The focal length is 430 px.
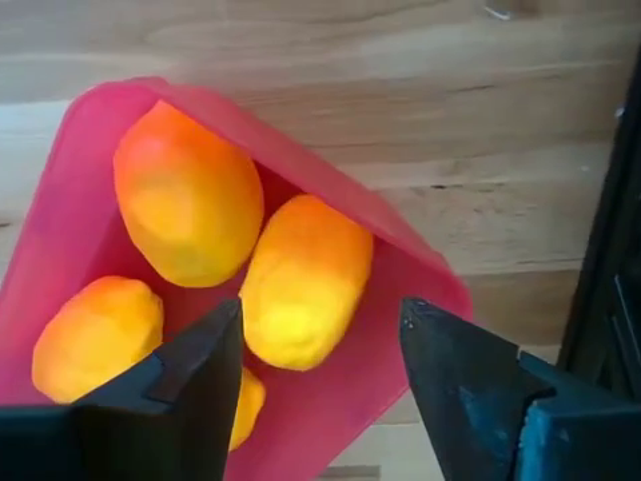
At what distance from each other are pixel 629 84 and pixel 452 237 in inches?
3.33

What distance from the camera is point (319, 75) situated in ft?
0.53

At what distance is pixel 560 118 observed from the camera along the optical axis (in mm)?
173

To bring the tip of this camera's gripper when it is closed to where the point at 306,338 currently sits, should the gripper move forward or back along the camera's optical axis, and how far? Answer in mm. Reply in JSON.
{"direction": "forward", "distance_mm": 38}

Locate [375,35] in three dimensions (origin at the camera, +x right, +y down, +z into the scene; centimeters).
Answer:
(1.9, -7.3, 15.6)

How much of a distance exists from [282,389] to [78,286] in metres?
0.10

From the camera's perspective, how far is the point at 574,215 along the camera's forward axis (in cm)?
19.2

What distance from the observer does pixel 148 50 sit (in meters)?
0.15

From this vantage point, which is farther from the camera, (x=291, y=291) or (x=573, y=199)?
(x=573, y=199)

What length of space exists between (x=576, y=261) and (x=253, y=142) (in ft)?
0.52

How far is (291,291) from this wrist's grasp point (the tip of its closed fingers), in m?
0.04

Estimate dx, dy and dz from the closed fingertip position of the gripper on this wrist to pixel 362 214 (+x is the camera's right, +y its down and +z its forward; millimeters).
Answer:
(10, -26, 19)

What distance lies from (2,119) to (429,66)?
0.17m

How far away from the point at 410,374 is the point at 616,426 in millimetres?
53

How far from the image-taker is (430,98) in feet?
0.55

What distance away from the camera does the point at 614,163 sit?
0.18 m

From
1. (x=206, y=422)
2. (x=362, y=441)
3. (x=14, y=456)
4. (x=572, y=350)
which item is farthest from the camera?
(x=362, y=441)

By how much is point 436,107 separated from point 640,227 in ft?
0.29

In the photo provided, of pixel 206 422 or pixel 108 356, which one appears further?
pixel 108 356

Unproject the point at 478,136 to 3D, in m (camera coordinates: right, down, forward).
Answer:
(0.062, -0.041, 0.175)

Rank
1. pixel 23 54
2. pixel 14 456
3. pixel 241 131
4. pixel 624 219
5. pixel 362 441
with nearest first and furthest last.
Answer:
pixel 14 456
pixel 241 131
pixel 23 54
pixel 624 219
pixel 362 441

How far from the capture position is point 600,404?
0.199 feet

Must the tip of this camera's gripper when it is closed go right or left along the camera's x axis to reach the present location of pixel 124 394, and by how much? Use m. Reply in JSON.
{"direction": "left", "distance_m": 0.029}

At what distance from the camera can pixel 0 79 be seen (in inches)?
6.10

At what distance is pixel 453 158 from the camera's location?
17.8cm

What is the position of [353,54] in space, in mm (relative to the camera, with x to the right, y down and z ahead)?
(12, -68, 159)
